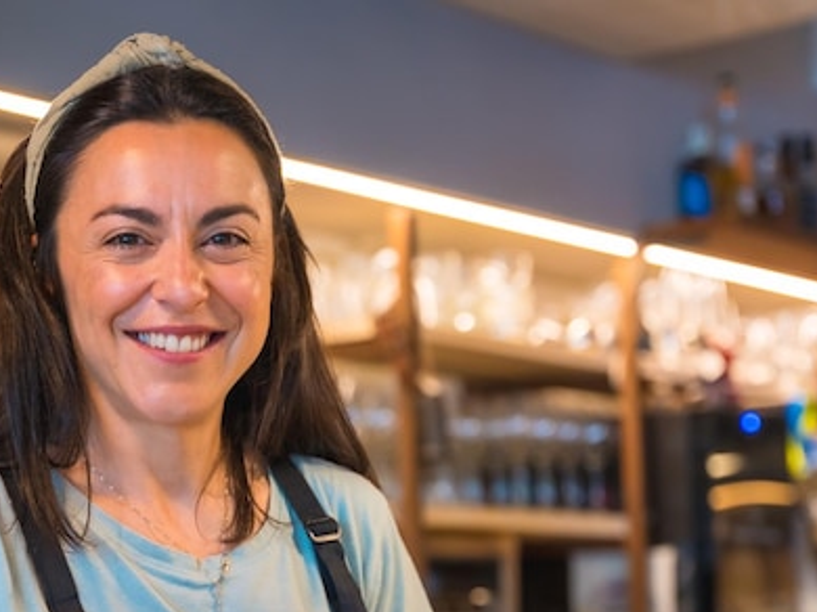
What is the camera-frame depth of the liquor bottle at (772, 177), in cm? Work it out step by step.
Edge pixels: (767, 141), (774, 221)
Actual size across the line of sight ≈ 26.3 cm
Apparent size = √((774 - 767)² + (221 - 141)²) = 80 px
Focal length ≈ 1790 px
Distance = focal length · actual size / apparent size = 1790 · 26.3 / 80 = 588.5 cm
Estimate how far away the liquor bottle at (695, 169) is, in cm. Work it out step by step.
Edge pixels: (696, 121), (695, 219)
Actual size across the line of sight ≈ 29.9 cm
Apparent size = √((696 - 695)² + (219 - 121)²) = 98 px
Distance = focal length · actual size / apparent size = 1790 · 29.9 / 98 = 546.1 cm
